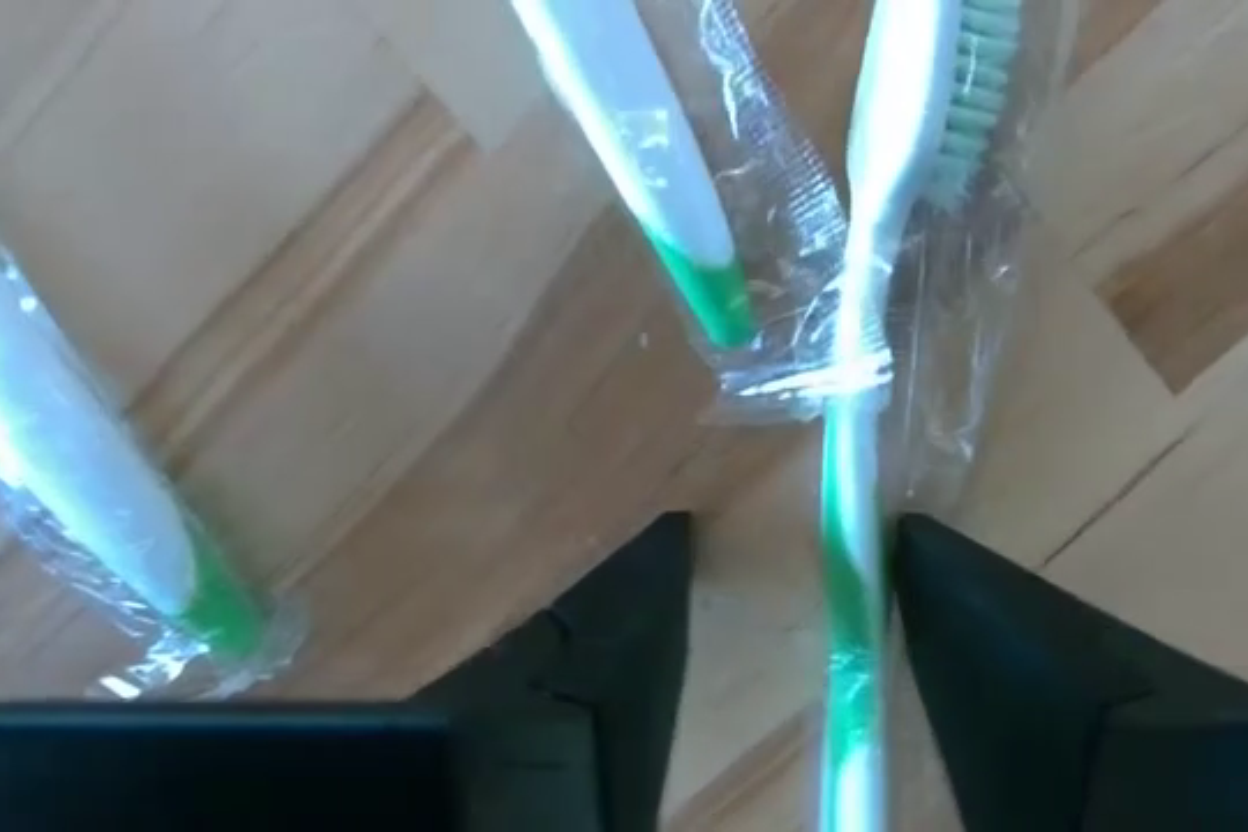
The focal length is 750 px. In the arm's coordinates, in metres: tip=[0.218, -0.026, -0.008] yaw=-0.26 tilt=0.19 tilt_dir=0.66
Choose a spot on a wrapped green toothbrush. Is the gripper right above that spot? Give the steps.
Wrapped green toothbrush: pixel (863, 417)
Spot straight below the gripper: (786, 552)
Gap right in the picture ≈ 0.007 m
Gap up in the picture ≈ 0.023 m
Picture right, in the arm's axes = (cos(yaw), sin(yaw)) = (cos(-0.26), sin(-0.26)) = (0.966, -0.257)
Picture up, in the arm's axes = (-sin(yaw), cos(yaw)) = (0.257, 0.966)
Move = gap right * picture right + gap up * picture up = 0.007 * (0.966, -0.257) + 0.023 * (0.257, 0.966) = (0.013, 0.020) m
Goal = tip + move = (0.218, -0.026) + (0.013, 0.020) = (0.231, -0.006) m
Distance to move = sqrt(0.013^2 + 0.020^2) = 0.024 m
Lined up (within 0.02 m)? 0.024 >= 0.02, so no
